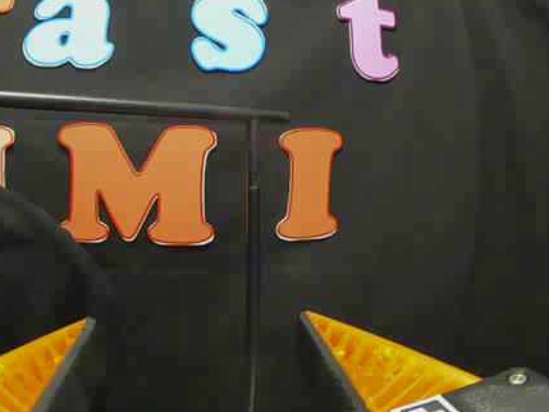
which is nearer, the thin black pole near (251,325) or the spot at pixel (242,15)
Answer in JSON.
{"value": "thin black pole near (251,325)"}

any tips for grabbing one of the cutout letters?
Pinch gently by the edges, don't bend it.

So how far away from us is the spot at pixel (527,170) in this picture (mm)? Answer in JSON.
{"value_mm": 1044}

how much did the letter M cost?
Can't tell from a photo.

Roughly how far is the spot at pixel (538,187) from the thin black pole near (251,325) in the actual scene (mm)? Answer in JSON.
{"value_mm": 942}

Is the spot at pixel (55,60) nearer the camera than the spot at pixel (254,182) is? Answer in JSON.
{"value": false}

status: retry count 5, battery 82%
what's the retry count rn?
5 retries

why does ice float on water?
Ice is less dense than liquid water because water expands when it freezes.

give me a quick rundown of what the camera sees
Colorful cutout letters are on a dark backdrop, with a light blue 'a' and 's' and a purple 't' along the top and an orange 'M' and 'I' below. Dark poles run across and down in the middle. Yellow-orange gripper fingers show at the bottom.

